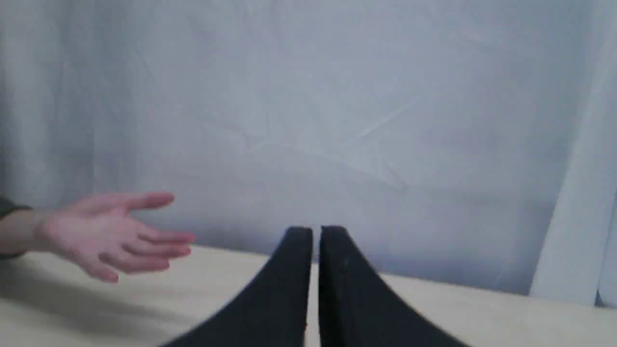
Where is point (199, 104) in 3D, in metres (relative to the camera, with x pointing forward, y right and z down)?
(0.713, -0.179, -0.098)

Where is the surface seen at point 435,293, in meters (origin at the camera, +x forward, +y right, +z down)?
(0.655, 0.191, 0.197)

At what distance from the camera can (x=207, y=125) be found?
0.721 m

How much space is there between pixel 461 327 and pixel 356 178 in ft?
0.880

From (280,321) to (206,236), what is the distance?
735 mm

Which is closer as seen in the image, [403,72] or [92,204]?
[92,204]

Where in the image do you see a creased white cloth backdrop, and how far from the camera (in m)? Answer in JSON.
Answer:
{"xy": [337, 96], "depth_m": 0.685}

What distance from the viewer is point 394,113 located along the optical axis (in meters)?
0.681

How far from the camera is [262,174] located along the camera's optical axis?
73.3 cm

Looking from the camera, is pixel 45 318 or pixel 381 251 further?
pixel 381 251

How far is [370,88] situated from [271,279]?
61.6cm

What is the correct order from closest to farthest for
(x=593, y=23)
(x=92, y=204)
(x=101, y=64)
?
(x=92, y=204) < (x=593, y=23) < (x=101, y=64)

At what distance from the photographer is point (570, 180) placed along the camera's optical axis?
672mm

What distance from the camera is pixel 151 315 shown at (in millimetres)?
523

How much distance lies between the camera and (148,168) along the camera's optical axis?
753 mm

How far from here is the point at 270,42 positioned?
67.5cm

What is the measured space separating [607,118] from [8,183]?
1.006m

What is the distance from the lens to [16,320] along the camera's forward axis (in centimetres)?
48.8
